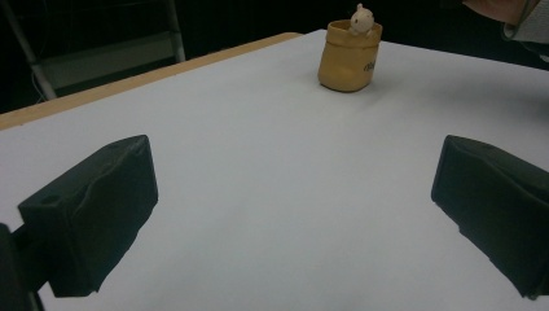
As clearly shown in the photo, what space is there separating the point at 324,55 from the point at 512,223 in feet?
1.164

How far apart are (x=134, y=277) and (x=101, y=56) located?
167.9cm

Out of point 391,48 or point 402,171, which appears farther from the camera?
point 391,48

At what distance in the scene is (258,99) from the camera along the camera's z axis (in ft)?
1.224

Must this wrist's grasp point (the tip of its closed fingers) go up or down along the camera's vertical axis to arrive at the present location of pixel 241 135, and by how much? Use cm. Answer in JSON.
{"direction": "up", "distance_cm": 2.4}

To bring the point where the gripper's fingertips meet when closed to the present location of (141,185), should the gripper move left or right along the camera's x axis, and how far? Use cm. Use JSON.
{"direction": "left", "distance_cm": 4.6}

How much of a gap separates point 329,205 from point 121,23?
1.719m

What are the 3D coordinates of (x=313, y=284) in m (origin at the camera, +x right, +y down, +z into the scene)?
(0.024, 0.077, 0.168)

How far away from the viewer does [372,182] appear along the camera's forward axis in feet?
0.793

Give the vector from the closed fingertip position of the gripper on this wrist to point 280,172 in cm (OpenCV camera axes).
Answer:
(-0.5, 1.3, 13.9)

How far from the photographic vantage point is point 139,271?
174 mm

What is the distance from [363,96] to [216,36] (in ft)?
5.668

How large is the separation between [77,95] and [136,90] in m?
0.100

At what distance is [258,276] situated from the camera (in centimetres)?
17.2

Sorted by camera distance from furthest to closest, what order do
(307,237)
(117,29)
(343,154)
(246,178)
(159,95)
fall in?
(117,29), (159,95), (343,154), (246,178), (307,237)

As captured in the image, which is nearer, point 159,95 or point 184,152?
point 184,152

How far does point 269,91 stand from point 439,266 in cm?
29.1

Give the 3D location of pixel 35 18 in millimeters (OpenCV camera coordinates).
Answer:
(-1096, -628, 1282)

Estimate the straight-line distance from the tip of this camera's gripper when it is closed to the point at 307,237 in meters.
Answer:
0.101

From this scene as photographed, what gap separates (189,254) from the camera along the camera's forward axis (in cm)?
18.4

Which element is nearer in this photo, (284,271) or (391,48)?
(284,271)

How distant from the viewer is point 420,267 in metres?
0.177

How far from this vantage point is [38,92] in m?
1.367

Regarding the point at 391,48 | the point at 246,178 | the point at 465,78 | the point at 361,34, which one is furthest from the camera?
the point at 391,48

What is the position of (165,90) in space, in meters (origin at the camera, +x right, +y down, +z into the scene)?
(-0.154, -0.092, 0.394)

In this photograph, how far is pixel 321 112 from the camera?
0.344 m

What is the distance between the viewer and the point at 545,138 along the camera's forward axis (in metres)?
0.298
